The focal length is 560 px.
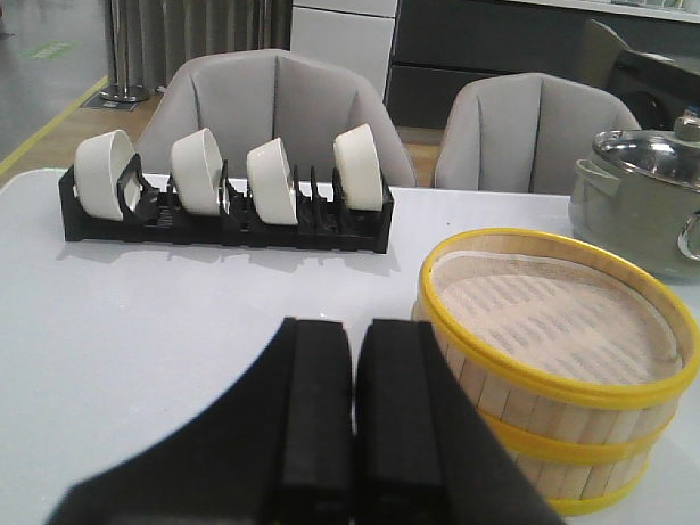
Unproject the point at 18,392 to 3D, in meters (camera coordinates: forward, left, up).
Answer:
(0.478, 0.276, -0.108)

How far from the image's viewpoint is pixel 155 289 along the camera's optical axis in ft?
2.05

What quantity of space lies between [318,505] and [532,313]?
1.467 ft

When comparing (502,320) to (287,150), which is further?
(287,150)

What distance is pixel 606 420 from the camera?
0.38 m

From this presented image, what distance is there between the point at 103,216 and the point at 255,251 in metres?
0.19

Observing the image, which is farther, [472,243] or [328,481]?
[472,243]

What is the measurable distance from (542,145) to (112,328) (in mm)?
899

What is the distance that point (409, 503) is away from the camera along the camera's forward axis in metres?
0.07

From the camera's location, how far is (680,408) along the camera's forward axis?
0.55 m

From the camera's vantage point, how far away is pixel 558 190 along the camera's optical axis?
3.695 feet

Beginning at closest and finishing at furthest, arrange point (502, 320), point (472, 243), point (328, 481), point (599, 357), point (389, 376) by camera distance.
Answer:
point (328, 481) → point (389, 376) → point (599, 357) → point (502, 320) → point (472, 243)

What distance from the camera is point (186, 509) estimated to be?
0.201 ft

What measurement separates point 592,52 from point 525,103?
5.748ft

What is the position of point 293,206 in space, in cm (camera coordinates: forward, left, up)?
(71.2, 7.3, 7.2)

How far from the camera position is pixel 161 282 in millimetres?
637

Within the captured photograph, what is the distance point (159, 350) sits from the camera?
541 mm

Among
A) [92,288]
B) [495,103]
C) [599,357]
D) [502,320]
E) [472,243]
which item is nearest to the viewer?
[599,357]

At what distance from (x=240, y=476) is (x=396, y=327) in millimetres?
50

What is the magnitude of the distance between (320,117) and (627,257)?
0.57 meters

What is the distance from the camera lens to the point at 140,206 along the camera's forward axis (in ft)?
2.39

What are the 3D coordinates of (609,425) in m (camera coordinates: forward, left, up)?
(0.379, -0.173, -0.108)

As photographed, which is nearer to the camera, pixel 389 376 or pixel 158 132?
pixel 389 376
